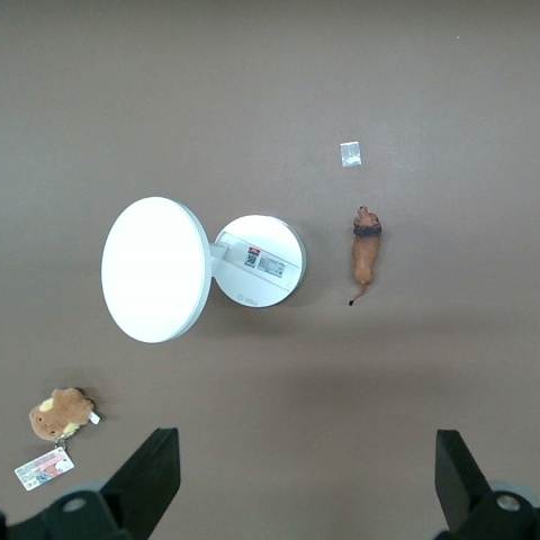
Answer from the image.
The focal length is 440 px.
Does a 80 millimetres opening suffice to grasp the small brown tagged toy seen at (56,419) across its width? -> Yes
What's the range from the camera to the small brown tagged toy seen at (56,419)? Measure in mm. Use a full sentence. -> In this image, the depth of the small brown tagged toy seen at (56,419) is roughly 592 millimetres.
